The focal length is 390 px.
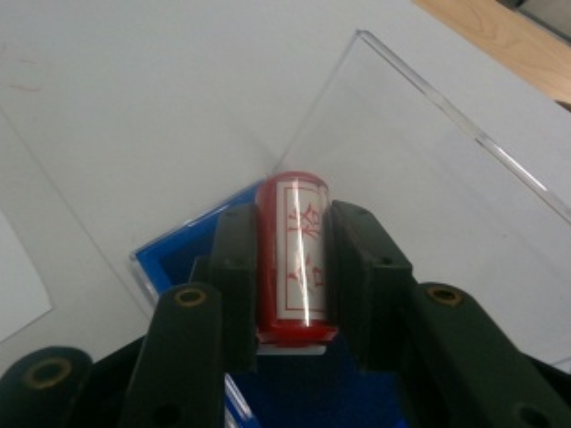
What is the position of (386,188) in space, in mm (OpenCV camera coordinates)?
(51, -13, 201)

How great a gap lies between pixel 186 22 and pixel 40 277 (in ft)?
0.66

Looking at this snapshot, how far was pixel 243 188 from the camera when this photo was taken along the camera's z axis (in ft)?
0.72

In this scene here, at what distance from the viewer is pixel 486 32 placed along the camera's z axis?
34.0 cm

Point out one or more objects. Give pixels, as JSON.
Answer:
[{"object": "clear lid", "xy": [452, 205]}, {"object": "red stamp", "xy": [291, 259]}]

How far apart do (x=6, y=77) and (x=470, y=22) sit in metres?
0.36

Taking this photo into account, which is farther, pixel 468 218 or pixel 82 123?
pixel 82 123

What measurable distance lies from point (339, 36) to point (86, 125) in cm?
18.9

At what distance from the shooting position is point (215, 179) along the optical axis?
220mm

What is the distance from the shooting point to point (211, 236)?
0.612ft

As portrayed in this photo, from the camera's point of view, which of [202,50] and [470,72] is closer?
[202,50]

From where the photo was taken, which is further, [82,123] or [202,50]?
[202,50]

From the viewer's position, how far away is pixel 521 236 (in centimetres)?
21.2

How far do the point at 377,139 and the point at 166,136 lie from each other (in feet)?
0.41

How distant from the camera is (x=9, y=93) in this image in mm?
228

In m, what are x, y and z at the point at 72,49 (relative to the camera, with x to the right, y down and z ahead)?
(-0.144, -0.112, 0.251)

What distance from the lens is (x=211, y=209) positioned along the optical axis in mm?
210

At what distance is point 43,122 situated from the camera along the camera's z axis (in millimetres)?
222
